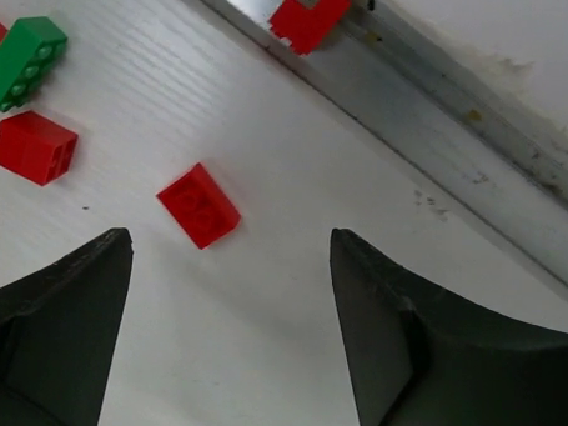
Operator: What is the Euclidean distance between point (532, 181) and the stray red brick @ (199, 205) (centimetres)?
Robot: 11.1 cm.
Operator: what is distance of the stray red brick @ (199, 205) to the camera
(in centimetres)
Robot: 15.9 cm.
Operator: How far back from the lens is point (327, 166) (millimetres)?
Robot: 157 mm.
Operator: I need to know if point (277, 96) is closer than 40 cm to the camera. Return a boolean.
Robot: True
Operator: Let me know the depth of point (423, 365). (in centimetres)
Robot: 7.4 cm.
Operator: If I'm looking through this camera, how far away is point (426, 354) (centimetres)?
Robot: 7.3 cm.
